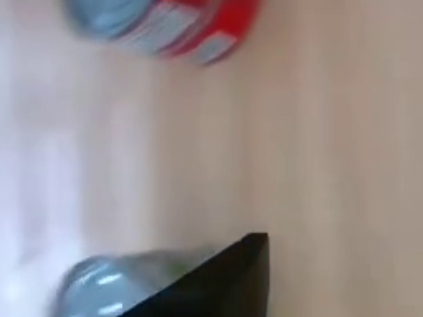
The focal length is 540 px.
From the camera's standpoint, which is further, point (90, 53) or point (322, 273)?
point (90, 53)

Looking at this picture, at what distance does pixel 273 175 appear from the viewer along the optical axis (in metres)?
0.270

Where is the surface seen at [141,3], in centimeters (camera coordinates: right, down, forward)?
(-2.9, -6.7, 24.4)

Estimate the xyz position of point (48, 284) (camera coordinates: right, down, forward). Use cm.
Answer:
(-12.8, 10.3, 46.9)

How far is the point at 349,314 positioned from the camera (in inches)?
9.09

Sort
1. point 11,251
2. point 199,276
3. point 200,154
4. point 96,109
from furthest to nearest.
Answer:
1. point 11,251
2. point 96,109
3. point 200,154
4. point 199,276

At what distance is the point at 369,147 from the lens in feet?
0.769

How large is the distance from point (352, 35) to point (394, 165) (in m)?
0.065

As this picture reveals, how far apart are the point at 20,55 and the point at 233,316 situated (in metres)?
0.495

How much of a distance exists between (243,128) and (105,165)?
17.3 cm

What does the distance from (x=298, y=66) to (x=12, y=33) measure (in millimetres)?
367

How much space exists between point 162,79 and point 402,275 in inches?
8.96

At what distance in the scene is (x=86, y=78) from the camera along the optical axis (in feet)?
1.499

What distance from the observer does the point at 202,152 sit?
0.305 m

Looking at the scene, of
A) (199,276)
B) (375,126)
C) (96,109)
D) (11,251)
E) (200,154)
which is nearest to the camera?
(199,276)

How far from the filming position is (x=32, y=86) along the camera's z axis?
1.684ft

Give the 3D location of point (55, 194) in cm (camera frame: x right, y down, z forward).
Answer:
(-12.4, 3.0, 47.3)

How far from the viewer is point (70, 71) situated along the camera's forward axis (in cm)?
47.4

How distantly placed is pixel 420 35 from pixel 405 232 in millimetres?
86

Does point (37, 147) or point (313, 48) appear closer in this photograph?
point (313, 48)

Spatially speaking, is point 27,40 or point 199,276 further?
point 27,40

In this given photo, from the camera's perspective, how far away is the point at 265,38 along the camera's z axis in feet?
0.918

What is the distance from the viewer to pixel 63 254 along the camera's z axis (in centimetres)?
45.7
